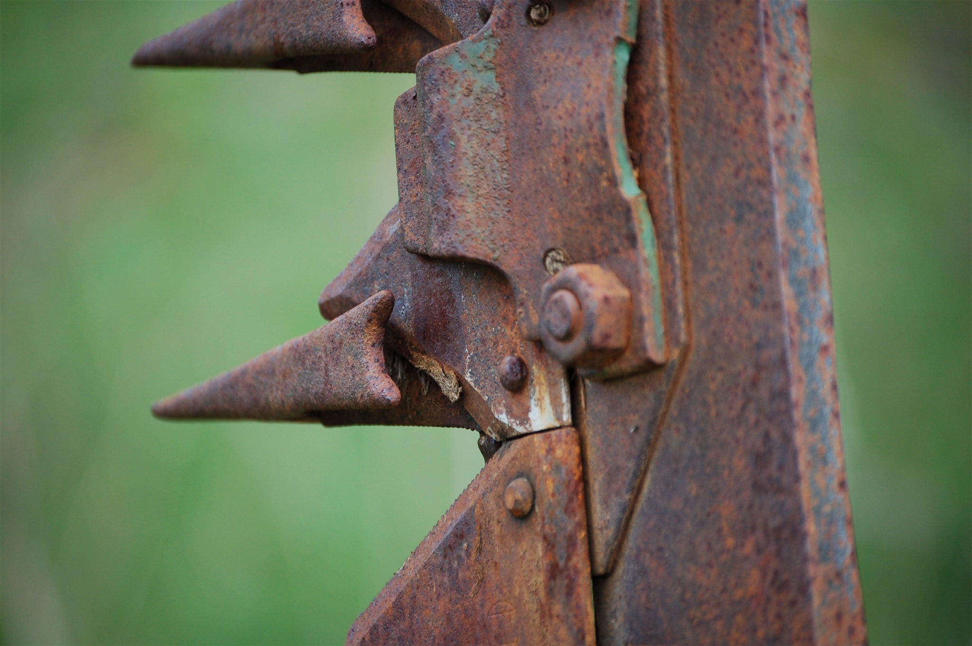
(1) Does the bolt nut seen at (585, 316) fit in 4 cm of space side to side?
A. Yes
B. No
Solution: A.
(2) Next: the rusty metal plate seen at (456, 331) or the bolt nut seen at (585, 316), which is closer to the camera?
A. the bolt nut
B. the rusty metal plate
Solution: A.
